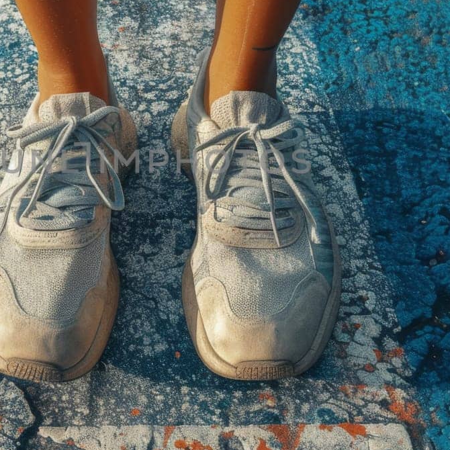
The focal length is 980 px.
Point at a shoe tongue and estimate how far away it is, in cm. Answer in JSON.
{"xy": [62, 107], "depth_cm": 69.4}
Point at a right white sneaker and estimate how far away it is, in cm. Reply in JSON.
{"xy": [255, 238], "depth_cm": 67.0}
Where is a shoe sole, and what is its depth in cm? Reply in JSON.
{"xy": [197, 319], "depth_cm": 66.0}
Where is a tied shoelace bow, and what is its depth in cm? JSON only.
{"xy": [257, 172], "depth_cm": 68.6}
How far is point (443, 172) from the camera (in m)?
0.775
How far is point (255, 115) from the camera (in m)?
0.692
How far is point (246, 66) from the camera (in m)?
0.679
